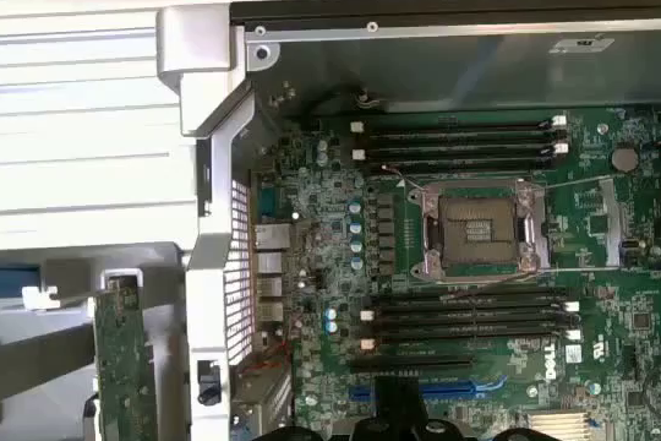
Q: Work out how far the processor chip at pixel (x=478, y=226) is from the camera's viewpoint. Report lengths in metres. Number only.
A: 0.360
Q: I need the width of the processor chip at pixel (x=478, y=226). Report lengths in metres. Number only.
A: 0.055
